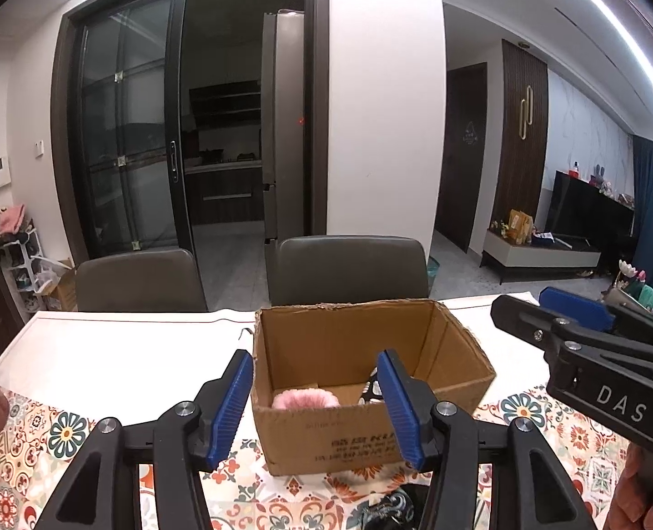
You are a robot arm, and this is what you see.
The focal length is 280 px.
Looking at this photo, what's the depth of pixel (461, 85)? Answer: 242.5 centimetres.
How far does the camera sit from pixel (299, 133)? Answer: 132.3 centimetres.
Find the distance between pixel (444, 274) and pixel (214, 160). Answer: 290.9 centimetres.
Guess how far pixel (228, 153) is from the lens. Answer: 316.5 centimetres.
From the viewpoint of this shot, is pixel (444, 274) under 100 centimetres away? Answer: No.
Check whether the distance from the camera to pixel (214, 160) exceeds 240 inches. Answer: No.
